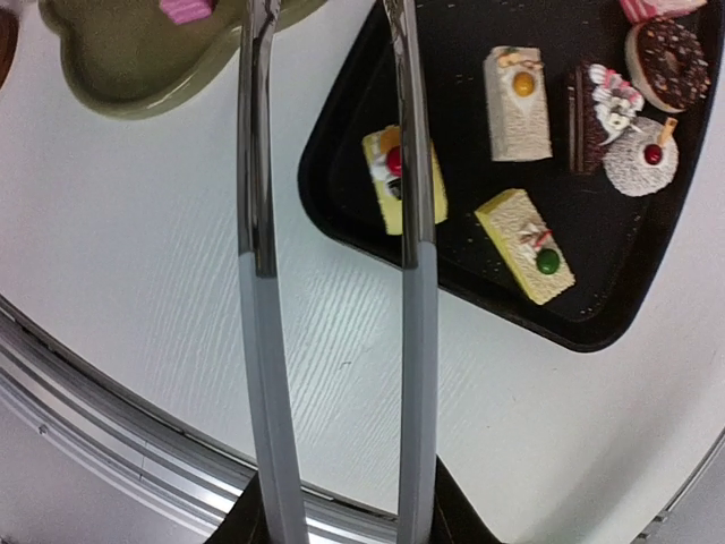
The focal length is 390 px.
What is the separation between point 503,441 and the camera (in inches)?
10.53

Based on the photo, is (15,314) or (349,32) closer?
(349,32)

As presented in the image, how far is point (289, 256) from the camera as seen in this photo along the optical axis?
0.25m

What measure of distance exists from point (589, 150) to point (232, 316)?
10.00 inches

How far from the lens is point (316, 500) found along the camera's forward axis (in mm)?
290

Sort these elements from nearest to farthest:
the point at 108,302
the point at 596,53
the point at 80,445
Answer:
the point at 596,53 → the point at 108,302 → the point at 80,445

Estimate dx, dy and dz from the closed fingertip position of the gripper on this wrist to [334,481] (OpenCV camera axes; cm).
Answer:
(-1.5, 11.7, 19.2)

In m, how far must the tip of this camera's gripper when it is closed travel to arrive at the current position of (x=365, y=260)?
0.17

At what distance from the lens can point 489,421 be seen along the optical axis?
0.26 m

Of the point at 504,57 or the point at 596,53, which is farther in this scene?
the point at 596,53

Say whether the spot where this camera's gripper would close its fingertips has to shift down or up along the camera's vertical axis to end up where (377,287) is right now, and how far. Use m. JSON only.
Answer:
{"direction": "up", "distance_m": 0.043}

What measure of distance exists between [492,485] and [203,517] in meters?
0.26

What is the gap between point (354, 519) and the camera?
0.947 ft

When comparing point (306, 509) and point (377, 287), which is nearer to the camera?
point (377, 287)

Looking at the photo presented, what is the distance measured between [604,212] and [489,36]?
140mm

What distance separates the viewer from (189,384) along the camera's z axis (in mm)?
276

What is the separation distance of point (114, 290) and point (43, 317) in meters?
0.10

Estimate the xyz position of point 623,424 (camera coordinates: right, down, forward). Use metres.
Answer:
(0.228, 0.129, 0.259)

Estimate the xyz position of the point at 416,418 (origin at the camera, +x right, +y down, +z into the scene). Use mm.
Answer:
(11, 27, 68)

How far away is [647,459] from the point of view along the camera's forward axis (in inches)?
10.42

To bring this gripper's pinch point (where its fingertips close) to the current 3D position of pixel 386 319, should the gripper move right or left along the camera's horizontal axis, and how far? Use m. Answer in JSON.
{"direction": "right", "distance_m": 0.022}

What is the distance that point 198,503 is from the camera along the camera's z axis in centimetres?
28.9

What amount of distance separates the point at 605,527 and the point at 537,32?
1.484 feet

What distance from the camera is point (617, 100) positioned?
0.18 meters

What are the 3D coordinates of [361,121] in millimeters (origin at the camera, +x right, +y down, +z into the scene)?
(5, -93, 228)

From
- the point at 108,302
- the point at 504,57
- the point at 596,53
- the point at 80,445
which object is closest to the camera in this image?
the point at 504,57

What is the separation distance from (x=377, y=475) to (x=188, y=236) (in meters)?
0.23
